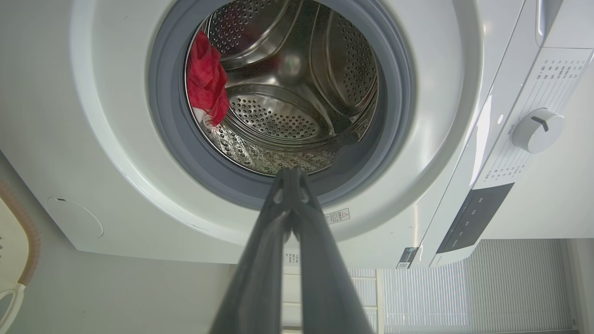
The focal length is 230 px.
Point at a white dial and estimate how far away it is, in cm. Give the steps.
Location: (538, 129)
Opposite edges: (527, 151), (548, 109)
Size in pixels = √((548 − 527)² + (151 − 109)²) = 47 px
True size ≈ 5.5 cm
Distance from the camera = focal length × true size / size in pixels = 230 × 5.5 / 47 = 26.9 cm
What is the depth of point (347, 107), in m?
0.68
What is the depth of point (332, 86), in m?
0.65
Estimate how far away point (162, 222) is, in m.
0.40
